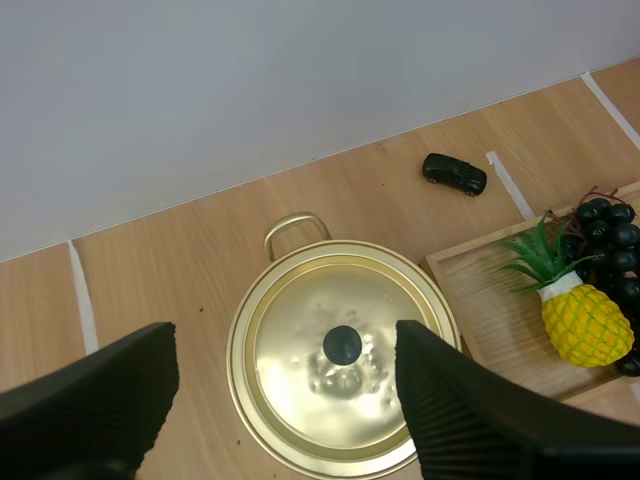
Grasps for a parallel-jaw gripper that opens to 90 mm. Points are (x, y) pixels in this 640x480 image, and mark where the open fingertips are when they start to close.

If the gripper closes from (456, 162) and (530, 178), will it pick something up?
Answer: No

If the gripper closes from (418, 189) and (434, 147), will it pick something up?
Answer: No

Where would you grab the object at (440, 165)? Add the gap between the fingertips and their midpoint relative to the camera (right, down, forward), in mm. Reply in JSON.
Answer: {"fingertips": [[440, 151], [461, 203]], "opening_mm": 66, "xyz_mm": [132, -67, 416]}

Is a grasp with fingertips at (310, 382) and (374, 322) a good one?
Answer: Yes

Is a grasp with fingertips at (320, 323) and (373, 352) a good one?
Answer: Yes

